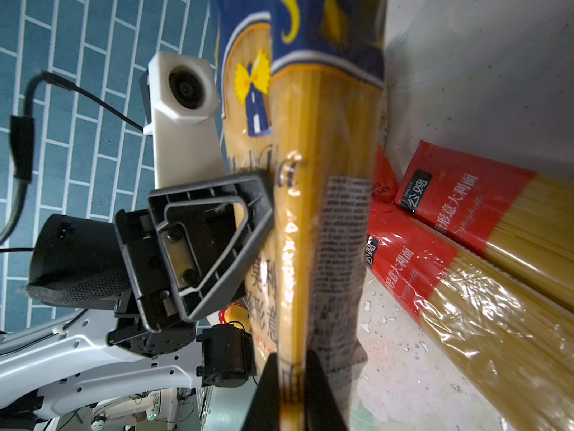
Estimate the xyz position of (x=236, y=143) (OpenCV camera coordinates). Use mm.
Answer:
(-22, -29, 107)

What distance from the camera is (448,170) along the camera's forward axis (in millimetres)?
218

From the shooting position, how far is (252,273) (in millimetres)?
102

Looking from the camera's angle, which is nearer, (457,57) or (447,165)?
(447,165)

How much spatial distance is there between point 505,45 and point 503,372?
0.26 m

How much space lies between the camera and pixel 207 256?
0.11 meters

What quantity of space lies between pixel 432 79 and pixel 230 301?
1.037 feet

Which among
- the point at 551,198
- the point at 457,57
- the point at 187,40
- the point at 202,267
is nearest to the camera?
the point at 202,267

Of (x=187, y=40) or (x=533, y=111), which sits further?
(x=187, y=40)

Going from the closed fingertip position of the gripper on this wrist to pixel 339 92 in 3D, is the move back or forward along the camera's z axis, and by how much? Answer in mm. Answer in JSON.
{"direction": "back", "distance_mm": 23}

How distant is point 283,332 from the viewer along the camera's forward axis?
7.5 cm

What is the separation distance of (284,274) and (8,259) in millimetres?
710

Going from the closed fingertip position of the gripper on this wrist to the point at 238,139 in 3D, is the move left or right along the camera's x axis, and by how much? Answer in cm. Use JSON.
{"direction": "left", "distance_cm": 2.1}

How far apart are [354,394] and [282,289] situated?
0.31 meters

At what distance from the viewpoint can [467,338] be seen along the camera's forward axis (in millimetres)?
183

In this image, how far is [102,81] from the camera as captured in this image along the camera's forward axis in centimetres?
50.2

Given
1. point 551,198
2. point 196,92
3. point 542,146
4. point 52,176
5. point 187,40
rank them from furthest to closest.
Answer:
point 187,40, point 52,176, point 542,146, point 551,198, point 196,92

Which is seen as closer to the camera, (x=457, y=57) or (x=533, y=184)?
(x=533, y=184)

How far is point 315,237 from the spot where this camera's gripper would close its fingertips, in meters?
0.05

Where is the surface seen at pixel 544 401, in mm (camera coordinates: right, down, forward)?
(156, 105, 141)

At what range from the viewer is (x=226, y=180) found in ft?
0.31

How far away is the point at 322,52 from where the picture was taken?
6.5 centimetres

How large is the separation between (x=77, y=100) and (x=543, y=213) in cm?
70.1

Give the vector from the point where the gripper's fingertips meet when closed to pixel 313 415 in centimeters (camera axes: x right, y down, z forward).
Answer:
(0.7, -0.4, -2.9)

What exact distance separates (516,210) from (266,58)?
0.20m

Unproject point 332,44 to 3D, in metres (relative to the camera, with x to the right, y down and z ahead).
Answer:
(0.012, -0.042, 0.065)

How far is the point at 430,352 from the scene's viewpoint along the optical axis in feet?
0.77
